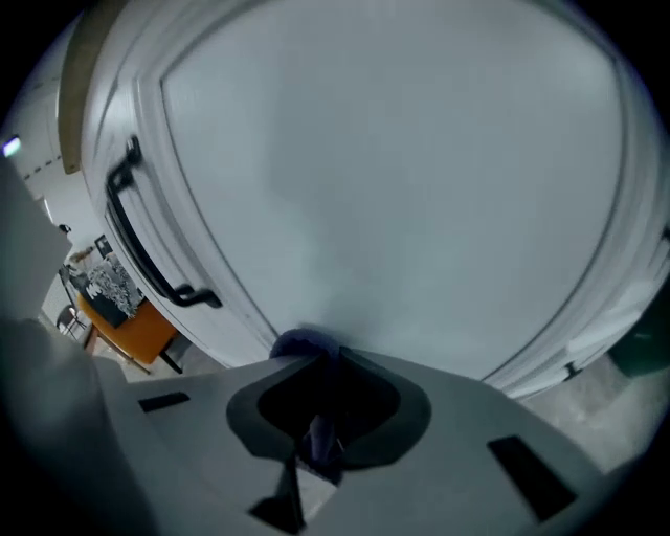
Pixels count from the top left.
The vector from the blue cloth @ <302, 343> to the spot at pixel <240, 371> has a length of 4 cm.
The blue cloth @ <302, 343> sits 10 cm from the camera.
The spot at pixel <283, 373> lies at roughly 7 cm from the camera.
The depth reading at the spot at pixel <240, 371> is 7 cm.
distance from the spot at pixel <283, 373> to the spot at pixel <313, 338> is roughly 3 cm
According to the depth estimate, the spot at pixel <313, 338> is 10 cm from the camera.
